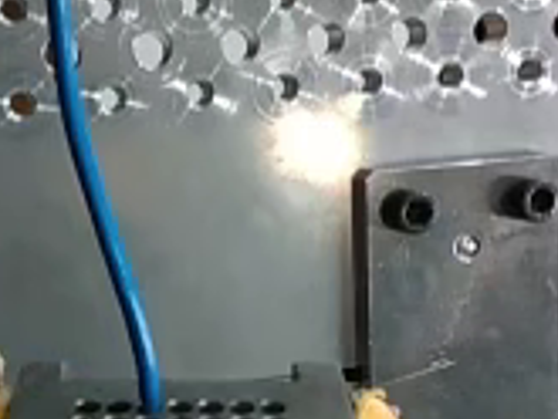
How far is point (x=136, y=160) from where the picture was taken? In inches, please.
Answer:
9.0 in
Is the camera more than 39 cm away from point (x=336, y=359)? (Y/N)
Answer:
N
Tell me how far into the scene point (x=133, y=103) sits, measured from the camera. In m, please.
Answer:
0.226 m
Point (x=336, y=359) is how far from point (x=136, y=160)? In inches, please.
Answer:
2.7 in
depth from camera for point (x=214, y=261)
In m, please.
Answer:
0.236 m
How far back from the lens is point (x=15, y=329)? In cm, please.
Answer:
22.4 cm
